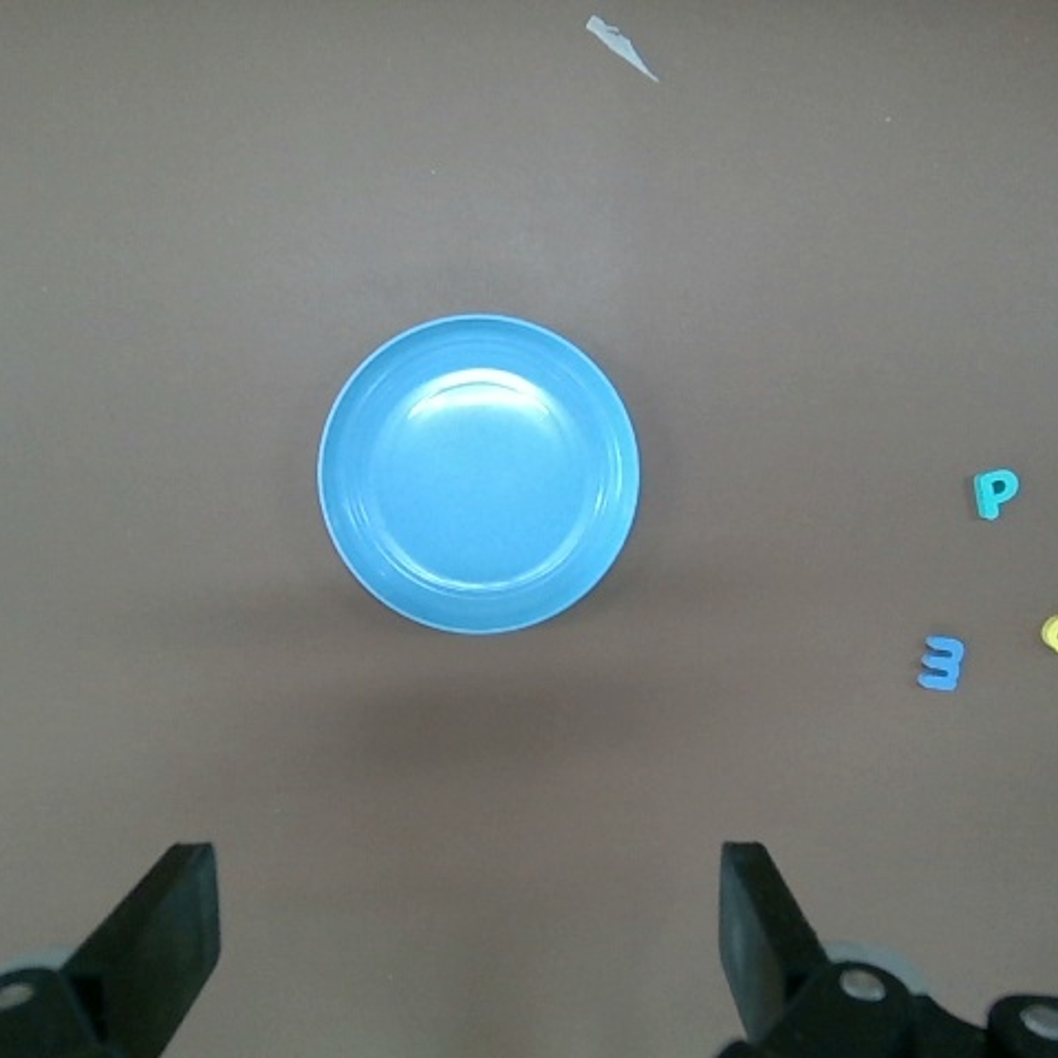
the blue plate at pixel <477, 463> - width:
197mm
